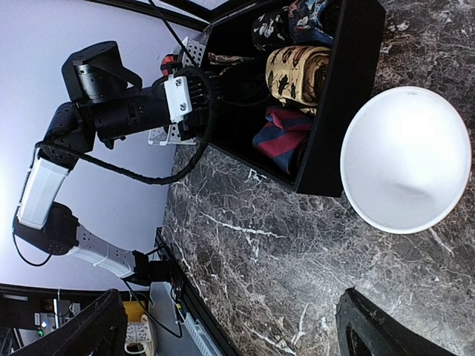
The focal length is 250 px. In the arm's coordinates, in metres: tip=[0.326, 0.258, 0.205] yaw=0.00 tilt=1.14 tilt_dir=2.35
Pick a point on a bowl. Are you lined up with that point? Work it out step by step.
Bowl: pixel (406, 157)
Where the gripper would land if it went straight down: (403, 259)
Gap right in the picture ≈ 0.019 m
Gap up in the picture ≈ 0.094 m
Picture right, in the arm's axes = (cos(yaw), sin(yaw)) = (cos(0.00), sin(0.00)) = (1.000, 0.000)
Picture up, in the arm's axes = (-sin(yaw), cos(yaw)) = (0.000, 1.000)
Move = gap right · picture right + gap up · picture up = 0.019 · (1.000, 0.000) + 0.094 · (0.000, 1.000) = (0.019, 0.094) m
New position = tip + move = (0.326, 0.258) + (0.019, 0.094) = (0.345, 0.352) m
Length of the move = √(0.019² + 0.094²) = 0.096 m
Lined up (within 0.02 m)? 0.096 ≥ 0.02, so no
